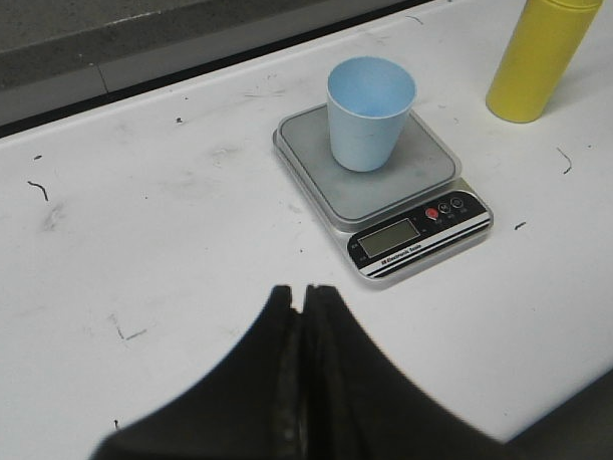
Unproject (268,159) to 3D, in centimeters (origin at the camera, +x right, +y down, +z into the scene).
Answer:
(-4.0, -7.5, 51.7)

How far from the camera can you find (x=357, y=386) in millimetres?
77

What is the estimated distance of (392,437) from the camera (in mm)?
63

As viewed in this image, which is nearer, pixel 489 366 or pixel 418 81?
pixel 489 366

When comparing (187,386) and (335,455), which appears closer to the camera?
(335,455)

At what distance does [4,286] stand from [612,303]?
527mm

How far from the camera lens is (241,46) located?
596 millimetres

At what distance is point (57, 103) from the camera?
0.537 metres

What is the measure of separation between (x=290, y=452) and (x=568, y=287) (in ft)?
1.459

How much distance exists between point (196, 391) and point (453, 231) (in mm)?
404

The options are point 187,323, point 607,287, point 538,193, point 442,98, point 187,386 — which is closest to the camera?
point 187,386

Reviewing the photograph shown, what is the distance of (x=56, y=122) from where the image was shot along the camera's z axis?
540 mm

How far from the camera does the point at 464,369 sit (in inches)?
15.72

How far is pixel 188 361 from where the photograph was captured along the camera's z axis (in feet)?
1.306

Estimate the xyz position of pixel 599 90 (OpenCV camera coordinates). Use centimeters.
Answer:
(35.2, -16.7, 58.8)

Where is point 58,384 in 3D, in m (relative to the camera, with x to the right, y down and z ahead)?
(-0.190, 0.117, 0.386)

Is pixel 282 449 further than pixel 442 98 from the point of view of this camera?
No

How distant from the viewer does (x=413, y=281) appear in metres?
0.441

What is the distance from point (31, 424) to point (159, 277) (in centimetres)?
14.0

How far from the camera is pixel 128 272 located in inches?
17.35

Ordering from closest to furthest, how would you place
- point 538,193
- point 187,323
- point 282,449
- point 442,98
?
point 282,449, point 187,323, point 538,193, point 442,98

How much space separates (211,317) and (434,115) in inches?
13.28

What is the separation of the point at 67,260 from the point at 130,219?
0.212 ft
